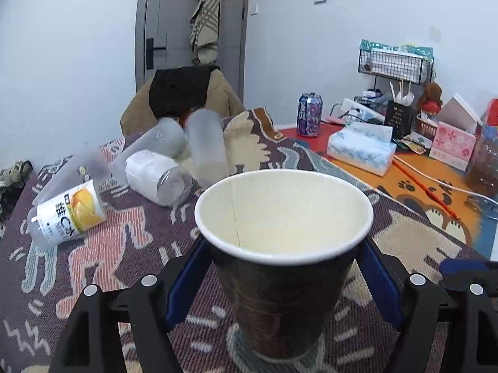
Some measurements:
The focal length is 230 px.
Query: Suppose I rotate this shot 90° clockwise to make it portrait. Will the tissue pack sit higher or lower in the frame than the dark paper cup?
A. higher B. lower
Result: B
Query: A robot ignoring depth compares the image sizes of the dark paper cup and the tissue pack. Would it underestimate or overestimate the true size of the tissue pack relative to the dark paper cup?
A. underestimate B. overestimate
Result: A
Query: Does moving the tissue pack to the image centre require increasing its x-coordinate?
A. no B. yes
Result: A
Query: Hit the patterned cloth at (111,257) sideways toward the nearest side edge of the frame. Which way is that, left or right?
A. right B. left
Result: B
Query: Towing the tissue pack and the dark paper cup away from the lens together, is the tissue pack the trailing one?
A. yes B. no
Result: B
